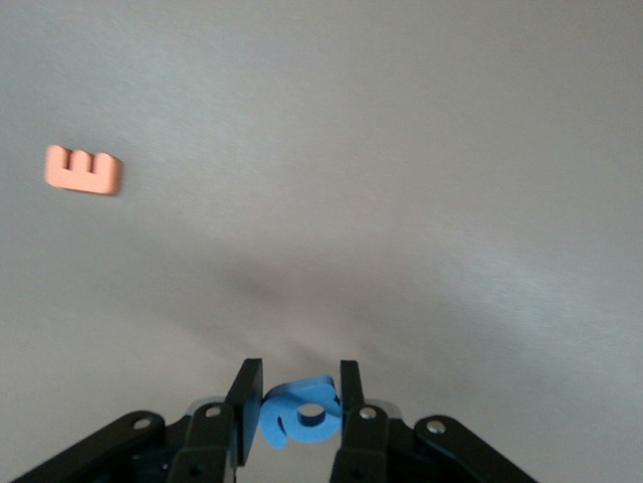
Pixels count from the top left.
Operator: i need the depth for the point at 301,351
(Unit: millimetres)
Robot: roughly 218 mm
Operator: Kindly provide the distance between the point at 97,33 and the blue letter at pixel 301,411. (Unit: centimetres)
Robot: roughly 20.7 cm
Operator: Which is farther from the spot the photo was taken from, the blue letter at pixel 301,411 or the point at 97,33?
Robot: the point at 97,33
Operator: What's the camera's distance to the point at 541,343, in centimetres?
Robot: roughly 22.5 cm
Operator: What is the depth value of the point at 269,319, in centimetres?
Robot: roughly 21.5 cm
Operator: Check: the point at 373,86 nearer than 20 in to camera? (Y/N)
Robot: Y
